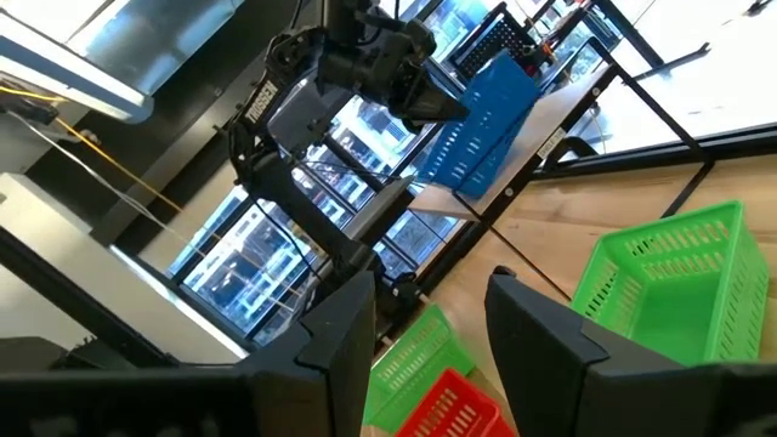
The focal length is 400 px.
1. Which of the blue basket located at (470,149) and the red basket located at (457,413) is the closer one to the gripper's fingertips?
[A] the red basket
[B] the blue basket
B
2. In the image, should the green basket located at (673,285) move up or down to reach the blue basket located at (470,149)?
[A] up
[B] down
A
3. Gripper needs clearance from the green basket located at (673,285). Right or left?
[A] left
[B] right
A
